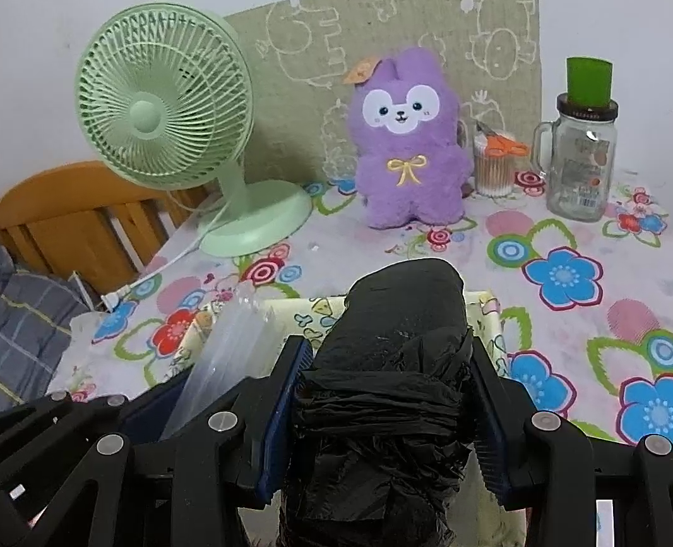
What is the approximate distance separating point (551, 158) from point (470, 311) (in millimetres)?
301

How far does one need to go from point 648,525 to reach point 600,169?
0.405m

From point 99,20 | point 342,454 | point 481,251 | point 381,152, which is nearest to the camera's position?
point 342,454

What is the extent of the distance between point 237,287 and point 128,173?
0.189 m

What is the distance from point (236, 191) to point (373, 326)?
0.440 meters

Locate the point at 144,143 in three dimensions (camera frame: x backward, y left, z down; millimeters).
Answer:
(-351, 202, -129)

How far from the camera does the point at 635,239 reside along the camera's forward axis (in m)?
0.341

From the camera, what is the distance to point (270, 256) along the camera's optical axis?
0.469m

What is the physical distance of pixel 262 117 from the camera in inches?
21.75

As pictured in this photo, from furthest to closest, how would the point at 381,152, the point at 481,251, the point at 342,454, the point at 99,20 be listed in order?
the point at 99,20 > the point at 381,152 > the point at 481,251 > the point at 342,454

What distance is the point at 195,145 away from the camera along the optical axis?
1.193 ft

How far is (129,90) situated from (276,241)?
10.14 inches

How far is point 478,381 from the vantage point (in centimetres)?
9.1

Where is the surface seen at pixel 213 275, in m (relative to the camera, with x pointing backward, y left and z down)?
(-0.465, 0.153, 0.003)

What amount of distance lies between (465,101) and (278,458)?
1.664 feet

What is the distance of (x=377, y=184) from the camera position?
434 mm

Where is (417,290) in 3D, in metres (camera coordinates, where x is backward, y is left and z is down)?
(-0.111, -0.023, 0.005)

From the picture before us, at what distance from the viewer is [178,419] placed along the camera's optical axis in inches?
5.01

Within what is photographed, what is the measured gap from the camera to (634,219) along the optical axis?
0.365m

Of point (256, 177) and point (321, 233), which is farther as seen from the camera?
point (256, 177)

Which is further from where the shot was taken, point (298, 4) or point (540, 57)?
point (298, 4)

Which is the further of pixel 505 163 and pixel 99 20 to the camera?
pixel 99 20

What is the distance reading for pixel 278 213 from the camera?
1.654 ft
